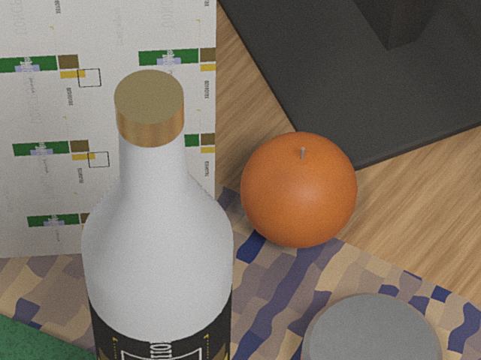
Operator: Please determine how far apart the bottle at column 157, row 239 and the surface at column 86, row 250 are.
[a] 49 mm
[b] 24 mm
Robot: [a]
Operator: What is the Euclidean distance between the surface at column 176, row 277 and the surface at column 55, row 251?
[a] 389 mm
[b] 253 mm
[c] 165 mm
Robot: [b]
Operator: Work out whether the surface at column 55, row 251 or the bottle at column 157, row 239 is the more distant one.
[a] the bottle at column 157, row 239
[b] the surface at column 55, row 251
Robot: [b]
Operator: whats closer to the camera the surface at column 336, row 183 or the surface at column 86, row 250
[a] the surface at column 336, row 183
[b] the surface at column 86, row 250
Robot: [b]
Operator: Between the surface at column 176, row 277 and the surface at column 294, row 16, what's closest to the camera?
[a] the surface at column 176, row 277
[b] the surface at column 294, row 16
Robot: [a]
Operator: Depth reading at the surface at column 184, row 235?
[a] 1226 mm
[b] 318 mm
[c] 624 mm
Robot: [c]
